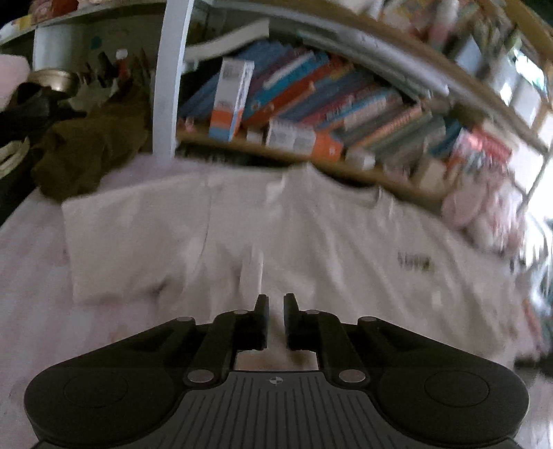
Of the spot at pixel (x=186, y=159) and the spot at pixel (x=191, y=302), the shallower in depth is the spot at pixel (x=191, y=302).
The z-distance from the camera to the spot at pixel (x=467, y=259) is 0.416 m.
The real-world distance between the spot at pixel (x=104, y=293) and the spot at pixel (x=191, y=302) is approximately 0.090 m.
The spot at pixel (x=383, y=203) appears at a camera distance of 0.451 m.
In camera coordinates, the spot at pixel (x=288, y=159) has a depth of 0.465 m.
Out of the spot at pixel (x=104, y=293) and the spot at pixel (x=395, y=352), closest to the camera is the spot at pixel (x=395, y=352).
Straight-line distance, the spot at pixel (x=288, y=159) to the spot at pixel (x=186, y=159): 0.187 m.
